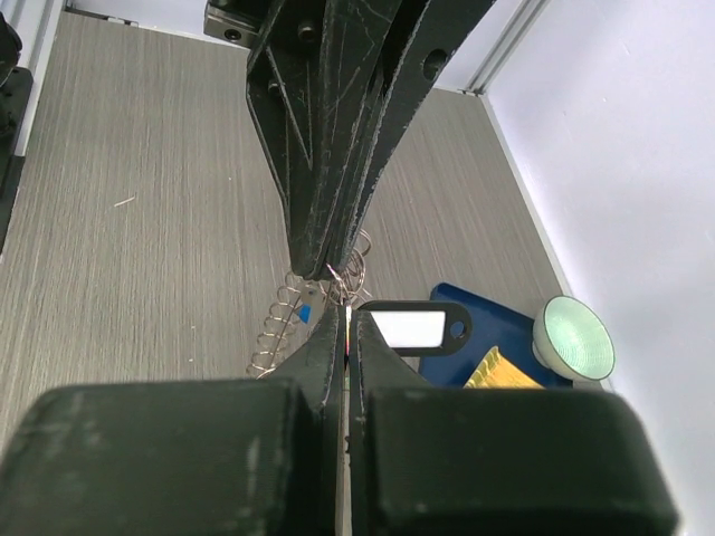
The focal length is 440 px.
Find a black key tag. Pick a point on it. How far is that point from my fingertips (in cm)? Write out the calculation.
Where the fingertips would meet: at (351, 320), depth ≈ 14.9 cm
Black key tag: at (416, 328), depth ≈ 16.5 cm
Ahead = object depth − fingertip depth = 16.5 − 14.9 = 1.6 cm
Right of the fingertips ≈ 2.4 cm
Down from the fingertips ≈ 0.5 cm
Straight-line distance = √(ahead² + right² + down²) = √(1.6² + 2.4² + 0.5²) = 2.9 cm
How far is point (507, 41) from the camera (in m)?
0.817
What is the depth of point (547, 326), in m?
0.563
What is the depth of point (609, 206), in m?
0.638
